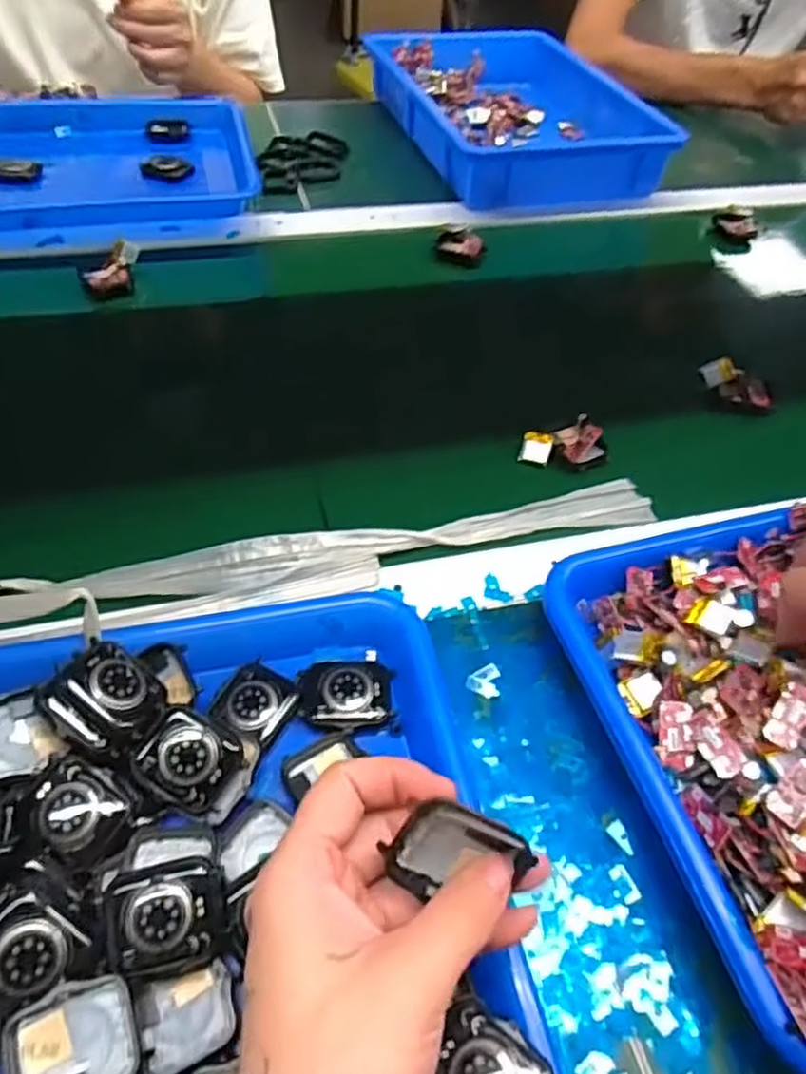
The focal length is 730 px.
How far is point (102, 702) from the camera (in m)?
0.32
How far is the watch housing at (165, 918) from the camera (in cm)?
28.3
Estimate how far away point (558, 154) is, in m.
0.80
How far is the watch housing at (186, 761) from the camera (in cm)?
32.5
